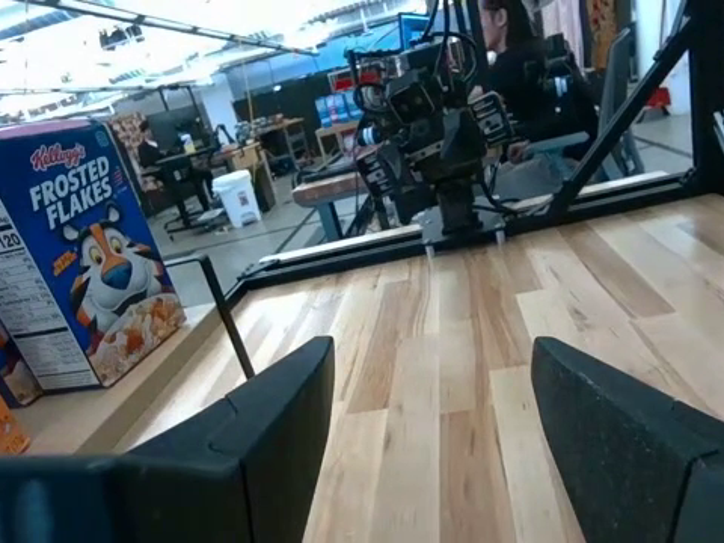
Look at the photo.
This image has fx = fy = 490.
Quick check: how far is point (x=552, y=278) from the blue box located at (x=62, y=249)?
=> 19.1 inches
Quick check: how far is point (x=469, y=254) from point (x=394, y=130)?
=> 8.8 inches
Quick check: how far is point (x=450, y=95) from point (x=112, y=163)?
=> 17.8 inches
Quick check: how far is point (x=261, y=240) from point (x=490, y=382)?
=> 186.4 inches
